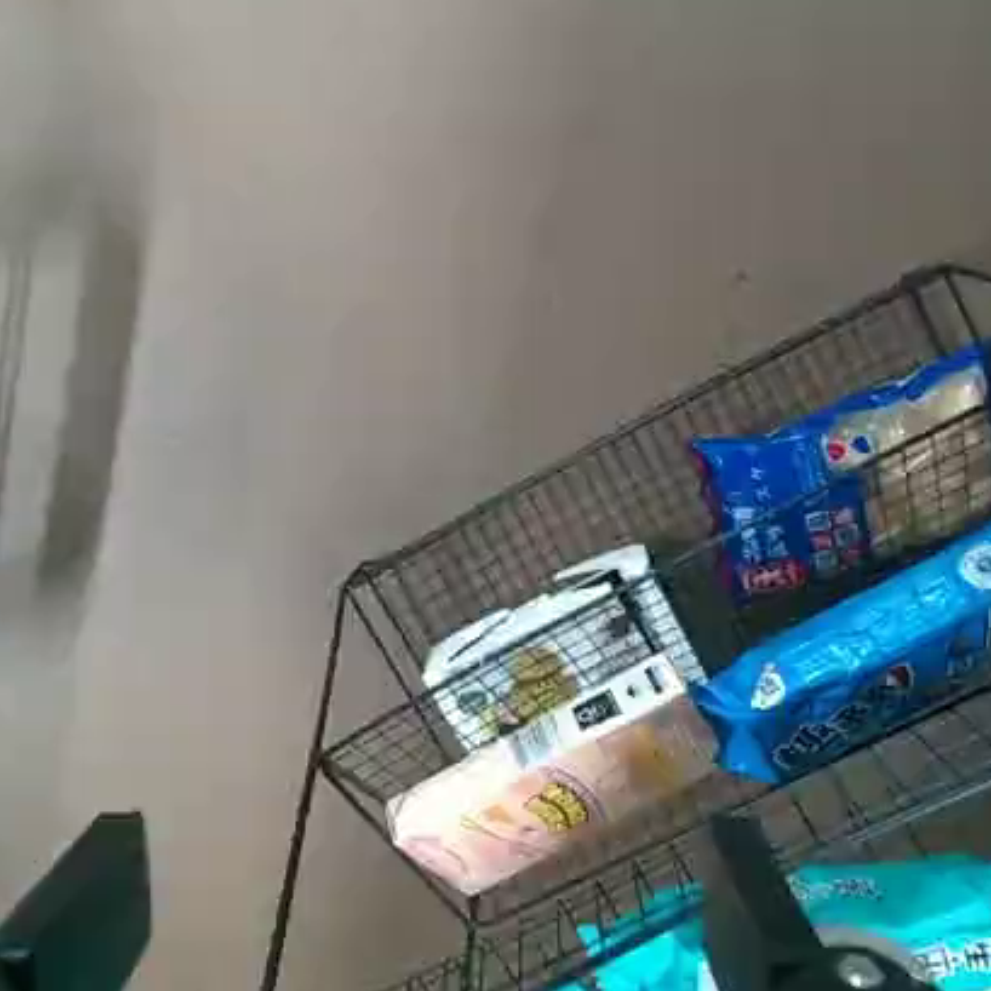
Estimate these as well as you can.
Determine whether the teal chip bag at (946, 914) is within 11 cm of the end-effector fingertips. Answer yes or no.
No.
